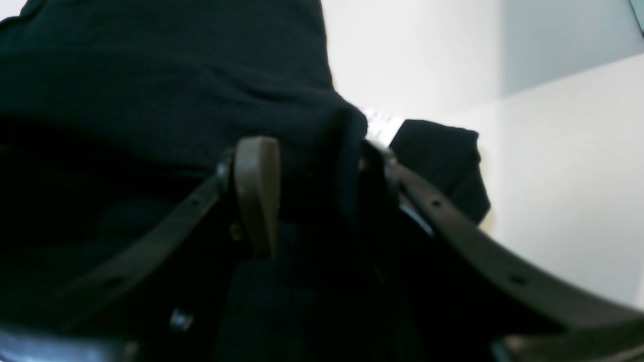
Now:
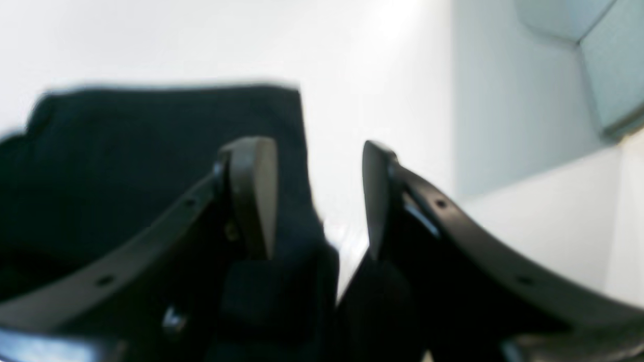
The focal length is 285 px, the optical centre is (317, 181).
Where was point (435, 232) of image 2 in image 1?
on the gripper
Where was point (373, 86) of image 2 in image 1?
out of view
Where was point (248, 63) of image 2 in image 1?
out of view
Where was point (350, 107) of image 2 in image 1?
out of view
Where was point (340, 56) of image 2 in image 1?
out of view
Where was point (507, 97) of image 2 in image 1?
out of view
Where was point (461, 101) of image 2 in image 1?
out of view
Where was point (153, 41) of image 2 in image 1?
out of view
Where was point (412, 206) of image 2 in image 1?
on the gripper
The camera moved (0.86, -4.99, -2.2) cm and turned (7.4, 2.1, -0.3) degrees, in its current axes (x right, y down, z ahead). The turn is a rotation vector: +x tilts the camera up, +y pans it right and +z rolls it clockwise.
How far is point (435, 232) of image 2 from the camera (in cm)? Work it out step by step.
Same point in image 1: it moves with the camera, so can't triangulate
Depth ≈ 7.2 cm
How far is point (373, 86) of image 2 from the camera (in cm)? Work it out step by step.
Same point in image 1: out of view, so can't triangulate
Depth ≈ 24.8 cm
